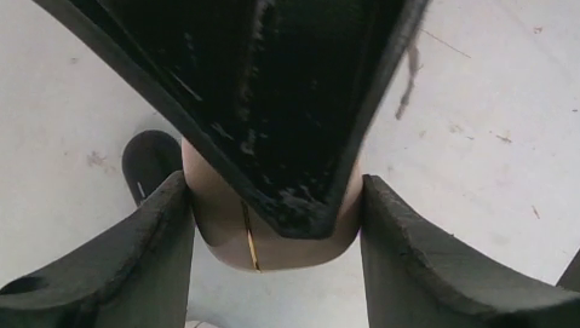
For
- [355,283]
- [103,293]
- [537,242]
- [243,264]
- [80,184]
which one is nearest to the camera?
[103,293]

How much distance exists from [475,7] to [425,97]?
0.178 feet

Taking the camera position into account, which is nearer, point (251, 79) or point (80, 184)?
point (251, 79)

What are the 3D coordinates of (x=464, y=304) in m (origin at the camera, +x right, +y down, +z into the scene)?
(0.021, 0.016, 0.063)

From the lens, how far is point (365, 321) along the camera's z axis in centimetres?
29.0

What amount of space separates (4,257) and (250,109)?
0.346 metres

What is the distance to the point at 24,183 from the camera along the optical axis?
14.38 inches

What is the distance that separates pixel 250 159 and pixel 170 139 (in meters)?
0.223

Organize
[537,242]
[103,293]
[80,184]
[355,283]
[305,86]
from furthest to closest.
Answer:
[80,184], [355,283], [537,242], [305,86], [103,293]

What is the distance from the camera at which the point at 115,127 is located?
1.121 feet

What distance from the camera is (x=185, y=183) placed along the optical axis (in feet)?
0.441

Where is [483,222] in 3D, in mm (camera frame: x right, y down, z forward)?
(100, 30, 270)

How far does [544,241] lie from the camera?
26.1 cm

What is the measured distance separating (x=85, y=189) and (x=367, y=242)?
26.8 centimetres

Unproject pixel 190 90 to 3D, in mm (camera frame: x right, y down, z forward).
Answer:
(-17, -13, 89)

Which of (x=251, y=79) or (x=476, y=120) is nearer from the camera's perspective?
(x=251, y=79)

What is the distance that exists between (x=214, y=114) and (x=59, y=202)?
301 mm

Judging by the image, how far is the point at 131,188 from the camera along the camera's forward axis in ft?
1.028

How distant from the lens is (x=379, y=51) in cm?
8.8

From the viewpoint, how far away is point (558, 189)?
0.259m

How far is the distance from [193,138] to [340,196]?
0.033 metres

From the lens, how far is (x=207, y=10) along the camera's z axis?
0.266 ft

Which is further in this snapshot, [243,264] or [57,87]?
[57,87]
